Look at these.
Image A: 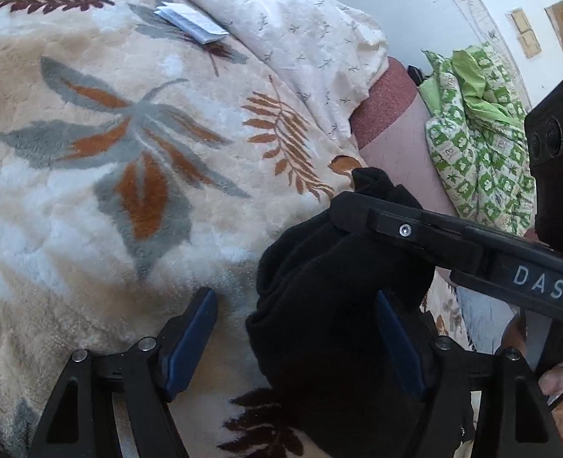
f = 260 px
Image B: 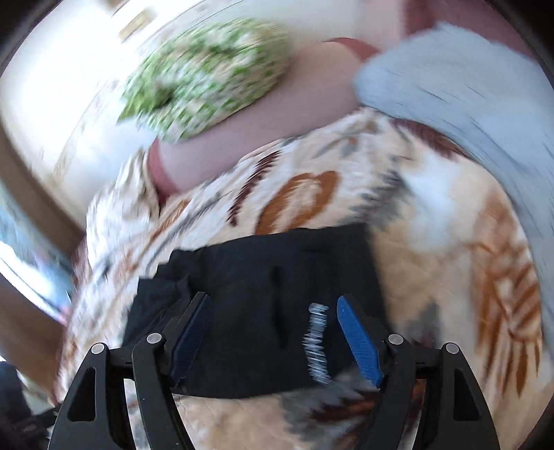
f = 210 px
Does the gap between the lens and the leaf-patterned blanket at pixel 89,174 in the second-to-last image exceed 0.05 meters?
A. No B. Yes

B. Yes

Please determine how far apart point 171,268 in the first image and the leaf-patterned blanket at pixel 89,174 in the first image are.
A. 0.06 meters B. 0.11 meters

A. 0.06 meters

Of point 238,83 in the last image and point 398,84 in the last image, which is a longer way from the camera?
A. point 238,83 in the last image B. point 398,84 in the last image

A. point 238,83 in the last image

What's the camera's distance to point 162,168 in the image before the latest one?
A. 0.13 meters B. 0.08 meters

A. 0.13 meters

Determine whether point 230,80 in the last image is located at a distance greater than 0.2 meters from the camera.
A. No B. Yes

B. Yes

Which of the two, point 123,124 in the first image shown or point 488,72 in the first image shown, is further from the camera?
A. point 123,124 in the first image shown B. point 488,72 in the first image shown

B. point 488,72 in the first image shown

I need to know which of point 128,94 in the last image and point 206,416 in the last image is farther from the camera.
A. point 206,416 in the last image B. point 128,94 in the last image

B. point 128,94 in the last image

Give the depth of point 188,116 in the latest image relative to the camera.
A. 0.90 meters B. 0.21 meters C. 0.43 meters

C. 0.43 meters

